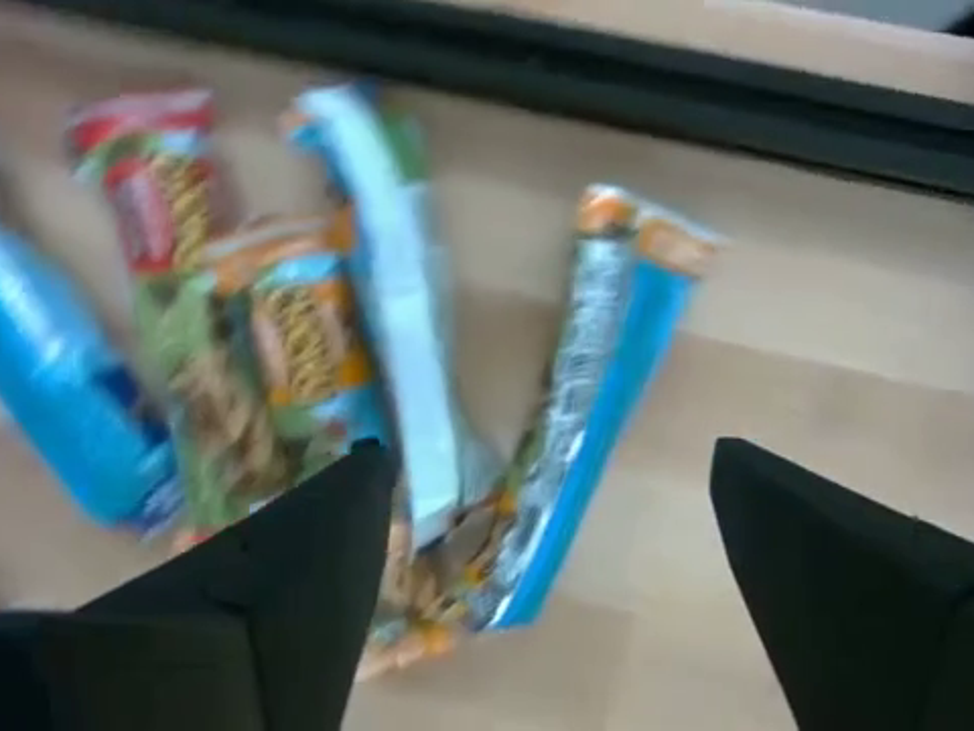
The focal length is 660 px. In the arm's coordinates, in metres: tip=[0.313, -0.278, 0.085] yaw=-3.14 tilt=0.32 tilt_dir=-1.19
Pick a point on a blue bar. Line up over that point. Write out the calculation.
Blue bar: pixel (581, 427)
Going straight down, the gripper lands at: (575, 414)
Gap right in the image ≈ 0.002 m
Gap up in the image ≈ -0.004 m
Image right, in the arm's axes = (cos(yaw), sin(yaw)) = (cos(-3.14), sin(-3.14)) = (-1.000, -0.002)
Image up, in the arm's axes = (-sin(yaw), cos(yaw)) = (0.002, -1.000)
Move = gap right * image right + gap up * image up = 0.002 * (-1.000, -0.002) + (-0.004) * (0.002, -1.000) = (-0.002, 0.004) m
Target = tip + move = (0.313, -0.278) + (-0.002, 0.004) = (0.311, -0.274) m
Distance to move = sqrt((-0.002)^2 + 0.004^2) = 0.004 m
Already lined up (within 0.02 m)? 0.004 < 0.02, so yes
